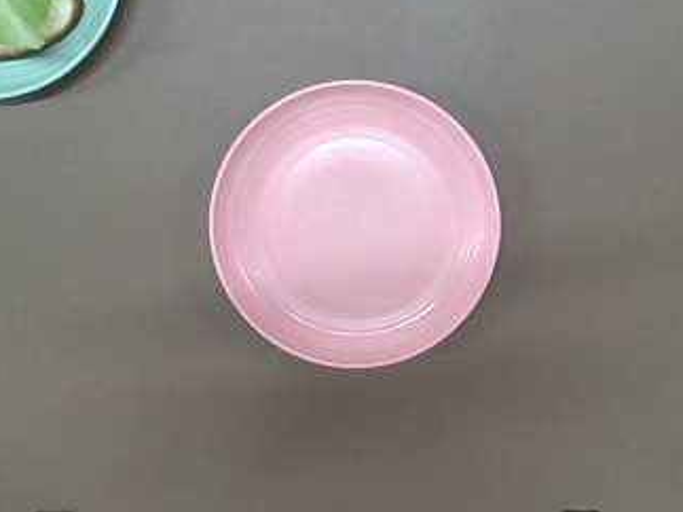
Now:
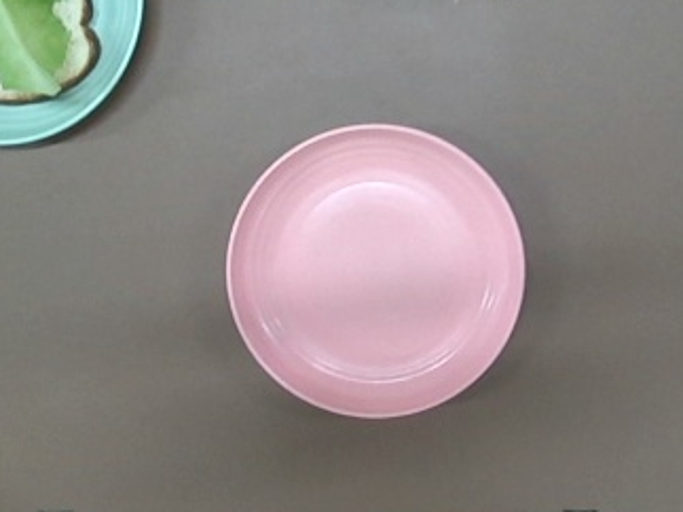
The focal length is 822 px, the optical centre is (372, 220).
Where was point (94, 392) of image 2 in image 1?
[79, 345]
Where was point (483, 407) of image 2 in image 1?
[460, 359]
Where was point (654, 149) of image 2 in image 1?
[628, 106]
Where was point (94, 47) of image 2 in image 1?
[77, 3]
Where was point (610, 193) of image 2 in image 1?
[584, 150]
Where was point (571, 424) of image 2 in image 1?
[546, 375]
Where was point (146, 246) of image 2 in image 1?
[130, 201]
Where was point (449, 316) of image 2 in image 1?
[427, 270]
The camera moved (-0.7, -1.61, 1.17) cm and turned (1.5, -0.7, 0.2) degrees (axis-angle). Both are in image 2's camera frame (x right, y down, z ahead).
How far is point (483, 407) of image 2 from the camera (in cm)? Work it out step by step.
Match in image 1: (460, 359)
Lens distortion: small
Corrected for the turn = (460, 359) rotated by (-1.5, 0.7, -0.2) degrees = (471, 381)
Disparity in y = 381 − 407 = -26 px
Pixels from centre = 381 − 220 = 161 px
Depth = (focal length × move down − pixels from centre × move ahead) ÷ disparity = (822 × (-1.61) − 161 × 1.17) ÷ (-26) = (-1323.42 − 188.37) ÷ (-26) = -1511.79 ÷ (-26) = 58.1 cm
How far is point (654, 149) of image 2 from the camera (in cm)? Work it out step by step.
Match in image 1: (628, 106)
Lens distortion: small
Corrected for the turn = (628, 106) rotated by (-1.5, 0.7, -0.2) degrees = (638, 127)
Disparity in y = 127 − 149 = -22 px
Pixels from centre = 127 − 220 = -93 px
Depth = (focal length × move down − pixels from centre × move ahead) ÷ disparity = (822 × (-1.61) − (-93) × 1.17) ÷ (-22) = (-1323.42 − (-108.81)) ÷ (-22) = -1214.61 ÷ (-22) = 55.2 cm
